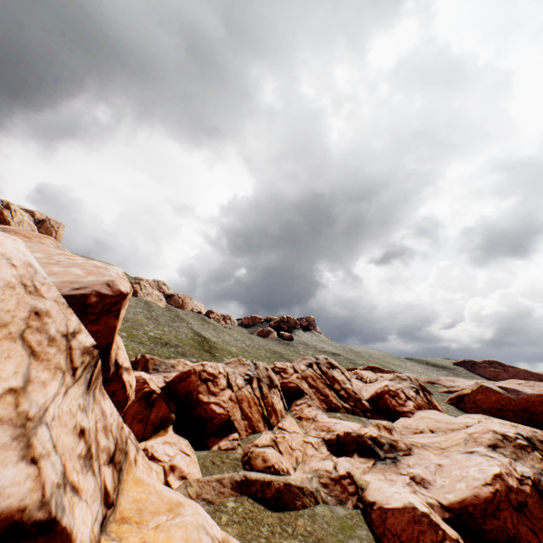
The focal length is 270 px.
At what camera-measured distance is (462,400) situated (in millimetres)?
52656

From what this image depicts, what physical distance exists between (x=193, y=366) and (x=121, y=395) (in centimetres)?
1573

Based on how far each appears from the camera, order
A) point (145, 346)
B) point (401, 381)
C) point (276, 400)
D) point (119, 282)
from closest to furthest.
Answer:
point (119, 282) → point (276, 400) → point (401, 381) → point (145, 346)

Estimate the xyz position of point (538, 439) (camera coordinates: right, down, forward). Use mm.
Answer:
(24186, 15189, 24609)

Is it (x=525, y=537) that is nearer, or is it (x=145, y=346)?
(x=525, y=537)

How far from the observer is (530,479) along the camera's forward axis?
63.9 feet

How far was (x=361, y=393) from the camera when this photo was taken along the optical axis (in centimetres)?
4547

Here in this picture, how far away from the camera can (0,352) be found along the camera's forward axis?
575 centimetres

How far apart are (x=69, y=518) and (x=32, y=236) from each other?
59.8 feet

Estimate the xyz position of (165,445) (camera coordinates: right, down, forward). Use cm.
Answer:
(-866, 1411, 2208)

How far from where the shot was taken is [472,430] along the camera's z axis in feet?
87.4

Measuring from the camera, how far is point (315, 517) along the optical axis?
1869 cm

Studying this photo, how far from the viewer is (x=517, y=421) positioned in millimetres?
47719

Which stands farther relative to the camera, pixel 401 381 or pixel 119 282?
pixel 401 381

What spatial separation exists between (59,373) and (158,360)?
34002mm

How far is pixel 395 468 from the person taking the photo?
78.6 feet

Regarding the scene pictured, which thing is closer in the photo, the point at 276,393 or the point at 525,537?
the point at 525,537

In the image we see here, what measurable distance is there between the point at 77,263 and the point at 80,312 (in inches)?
125

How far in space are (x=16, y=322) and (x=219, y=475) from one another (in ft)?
65.4

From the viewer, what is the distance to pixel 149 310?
73750mm

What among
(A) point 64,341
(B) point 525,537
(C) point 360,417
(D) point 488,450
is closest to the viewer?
(A) point 64,341

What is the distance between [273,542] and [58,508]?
1619cm

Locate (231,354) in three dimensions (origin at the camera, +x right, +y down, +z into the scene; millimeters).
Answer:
(-8707, 17872, 58656)
